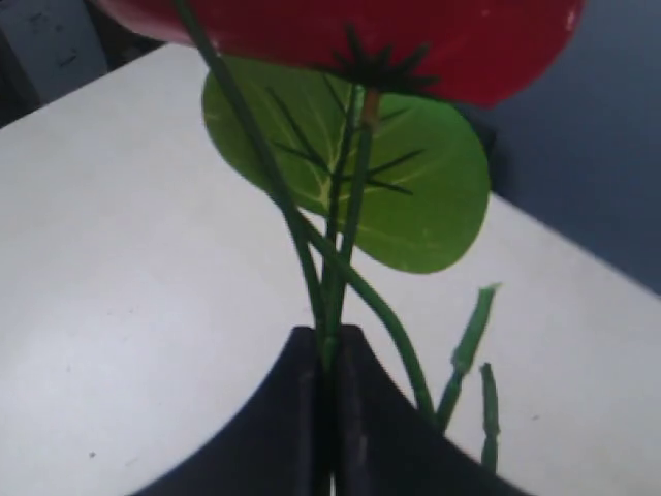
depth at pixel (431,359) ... 425 mm.
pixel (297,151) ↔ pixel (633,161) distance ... 720 mm.
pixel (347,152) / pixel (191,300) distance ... 361 mm.
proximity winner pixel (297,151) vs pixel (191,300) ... Pixel (297,151).
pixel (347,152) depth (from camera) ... 118 mm.
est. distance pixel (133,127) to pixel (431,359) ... 409 mm.
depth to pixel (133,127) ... 580 mm.
